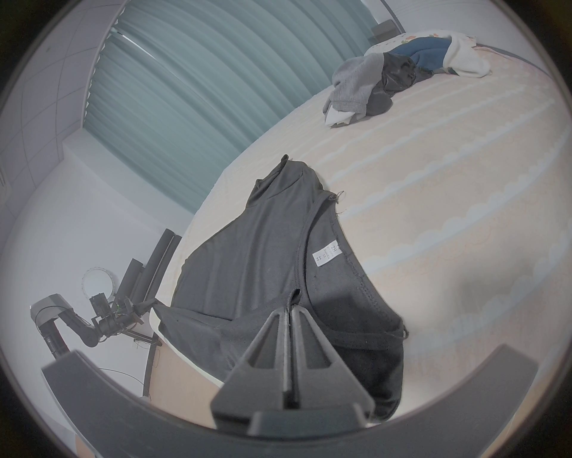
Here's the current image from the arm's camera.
(1) In this picture, how far from the camera is the spot at pixel (415,296)? Measure in m. Roughly is fine.
Solution: 0.09
(2) Estimate depth: the spot at pixel (348,259). Measure in m. Roughly is fine.
Solution: 0.15
(3) Estimate depth: the spot at pixel (287,265). Measure in m. Roughly is fine.
Solution: 0.20
(4) distance camera the spot at pixel (405,121)
Measure in m. Roughly is fine.
Solution: 0.19
(5) Identify whichever of the spot at pixel (266,156) and the spot at pixel (309,167) lies farther from the camera.
Solution: spot at pixel (266,156)
(6) Could you tell me how far apart the spot at pixel (266,156) and the spot at pixel (223,252) really are? Measure in m. Roughly is fine.
Solution: 0.46
